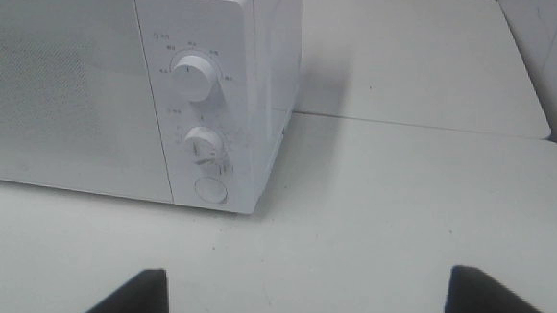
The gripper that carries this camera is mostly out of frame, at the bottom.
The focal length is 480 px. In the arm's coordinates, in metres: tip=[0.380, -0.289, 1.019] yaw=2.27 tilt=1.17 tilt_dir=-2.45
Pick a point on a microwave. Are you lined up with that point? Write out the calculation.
Microwave: pixel (150, 76)
Spot straight below the gripper: below the picture
Offset right in the picture ≈ -0.134 m
Offset up in the picture ≈ 0.321 m
Picture right, in the arm's axes = (cos(yaw), sin(yaw)) = (cos(2.27), sin(2.27)) = (-0.644, 0.765)
Picture up, in the arm's axes = (-sin(yaw), cos(yaw)) = (-0.765, -0.644)
Move = offset right × picture right + offset up × picture up = -0.134 × (-0.644, 0.765) + 0.321 × (-0.765, -0.644) = (-0.159, -0.309) m
Target = tip + move = (0.380, -0.289) + (-0.159, -0.309) = (0.221, -0.598) m
Length of the move = √((-0.159)² + (-0.309)²) = 0.348 m
Lined up (within 0.02 m)? 0.348 ≥ 0.02, so no
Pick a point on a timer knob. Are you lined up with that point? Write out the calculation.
Timer knob: pixel (195, 75)
Spot straight below the gripper: below the picture
Offset right in the picture ≈ -0.087 m
Offset up in the picture ≈ 0.298 m
Picture right, in the arm's axes = (cos(yaw), sin(yaw)) = (cos(2.27), sin(2.27)) = (-0.644, 0.765)
Picture up, in the arm's axes = (-sin(yaw), cos(yaw)) = (-0.765, -0.644)
Move = offset right × picture right + offset up × picture up = -0.087 × (-0.644, 0.765) + 0.298 × (-0.765, -0.644) = (-0.172, -0.258) m
Target = tip + move = (0.380, -0.289) + (-0.172, -0.258) = (0.208, -0.547) m
Length of the move = √((-0.172)² + (-0.258)²) = 0.310 m
Lined up (within 0.02 m)? 0.310 ≥ 0.02, so no
